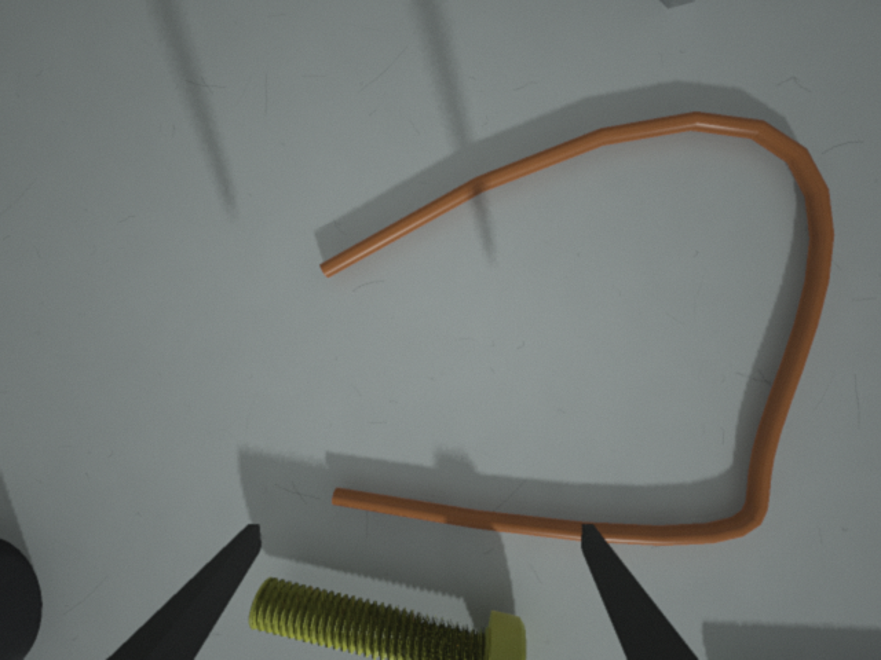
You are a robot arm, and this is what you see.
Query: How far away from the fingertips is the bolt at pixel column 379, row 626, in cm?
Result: 4.8 centimeters
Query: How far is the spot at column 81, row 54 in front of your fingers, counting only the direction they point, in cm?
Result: 9.2 centimeters
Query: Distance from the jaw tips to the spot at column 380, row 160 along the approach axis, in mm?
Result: 67 millimeters
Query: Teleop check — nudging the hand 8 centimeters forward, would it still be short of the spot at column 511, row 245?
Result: No
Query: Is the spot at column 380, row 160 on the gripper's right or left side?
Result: Left
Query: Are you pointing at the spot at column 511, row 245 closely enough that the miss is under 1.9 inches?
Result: No
